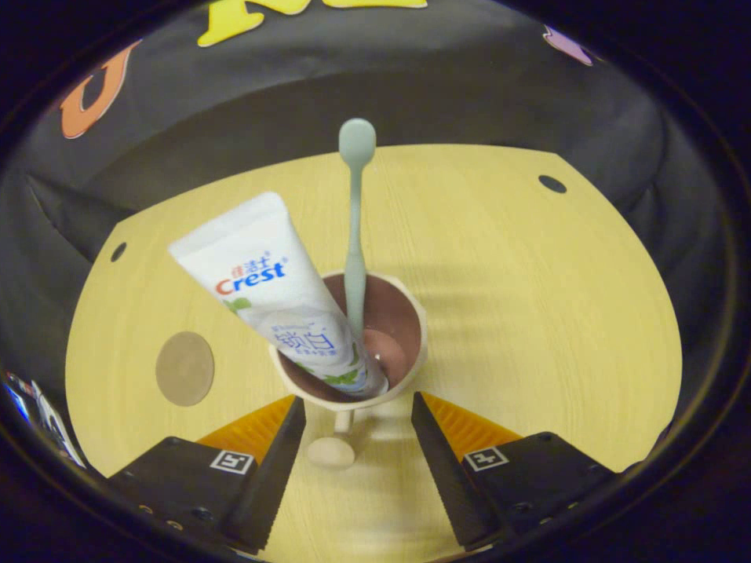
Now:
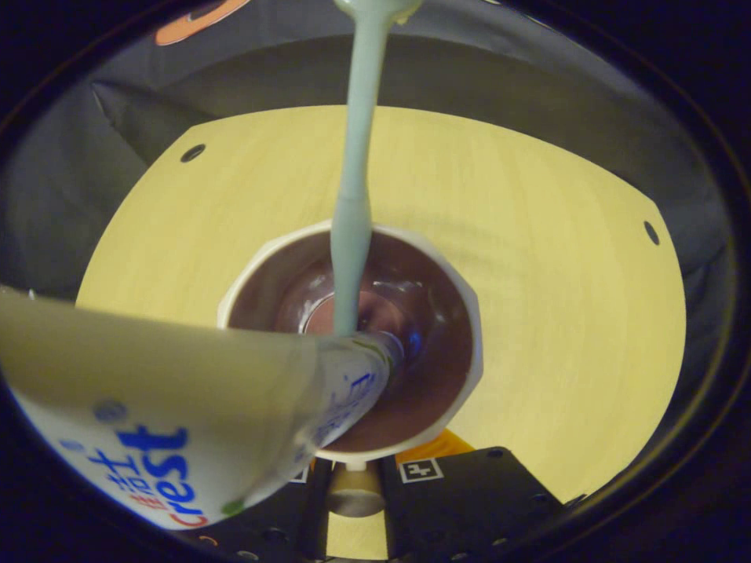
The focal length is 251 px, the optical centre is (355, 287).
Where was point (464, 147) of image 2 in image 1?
[305, 187]
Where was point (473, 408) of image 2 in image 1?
[327, 419]
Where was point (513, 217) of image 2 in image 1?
[344, 236]
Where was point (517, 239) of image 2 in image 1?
[347, 254]
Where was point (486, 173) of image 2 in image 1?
[321, 205]
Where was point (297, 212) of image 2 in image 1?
[181, 286]
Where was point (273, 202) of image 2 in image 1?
[168, 282]
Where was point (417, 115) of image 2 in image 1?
[272, 171]
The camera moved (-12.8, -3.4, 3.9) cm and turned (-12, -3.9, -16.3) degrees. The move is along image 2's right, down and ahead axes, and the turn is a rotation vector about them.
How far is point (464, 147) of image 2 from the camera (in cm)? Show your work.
Match in image 1: (305, 187)
Lens distortion: too large to triangulate
Estimated depth ≈ 24.2 cm
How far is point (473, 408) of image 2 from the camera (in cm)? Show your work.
Match in image 1: (327, 419)
Lens distortion: too large to triangulate
Estimated depth ≈ 15.6 cm
